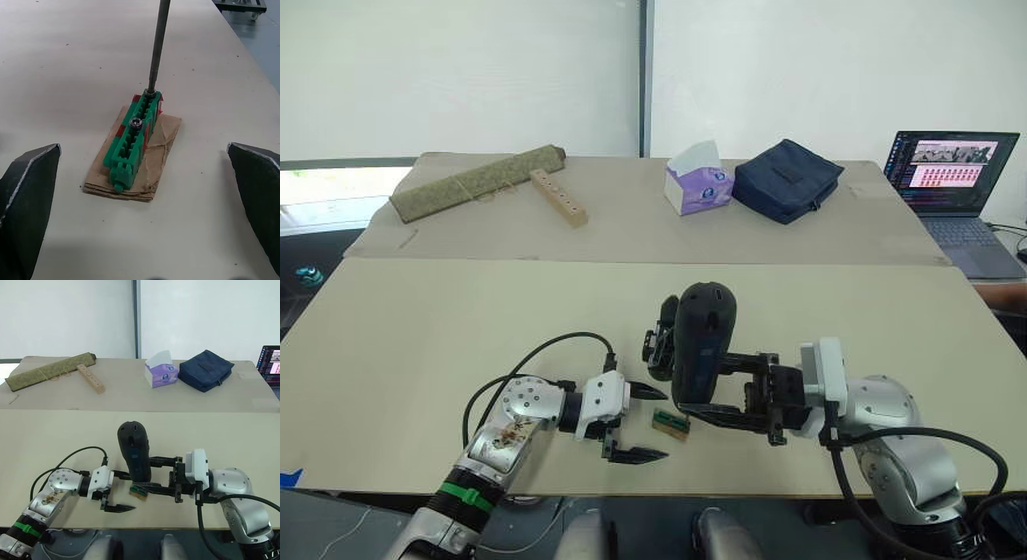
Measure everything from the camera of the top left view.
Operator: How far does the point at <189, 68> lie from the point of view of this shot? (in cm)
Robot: Around 16.1 centimetres
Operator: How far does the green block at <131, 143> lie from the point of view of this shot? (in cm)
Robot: Around 9.8 centimetres
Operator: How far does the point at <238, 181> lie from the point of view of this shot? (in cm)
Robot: Around 10.1 centimetres
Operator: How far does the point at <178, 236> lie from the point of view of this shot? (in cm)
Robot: Around 8.9 centimetres
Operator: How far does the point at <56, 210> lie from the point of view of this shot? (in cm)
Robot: Around 9.5 centimetres
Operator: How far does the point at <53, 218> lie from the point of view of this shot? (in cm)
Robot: Around 9.2 centimetres
